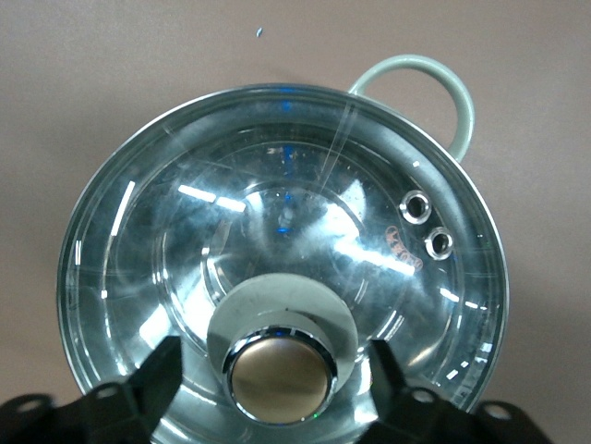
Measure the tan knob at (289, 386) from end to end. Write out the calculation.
Actual span ≈ 3.8 cm
Opposite edges: (239, 351), (319, 407)
Span in pixels = √((319 - 239)² + (407 - 351)²) = 98 px
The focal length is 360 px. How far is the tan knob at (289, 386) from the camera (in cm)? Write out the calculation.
Depth = focal length × actual span / span in pixels = 360 × 3.8 / 98 = 14.0 cm
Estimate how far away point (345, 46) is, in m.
0.291
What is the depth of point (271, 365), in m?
0.133
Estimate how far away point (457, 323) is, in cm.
19.4
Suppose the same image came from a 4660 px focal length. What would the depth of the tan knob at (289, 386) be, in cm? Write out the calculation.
Depth = focal length × actual span / span in pixels = 4660 × 3.8 / 98 = 180.7 cm
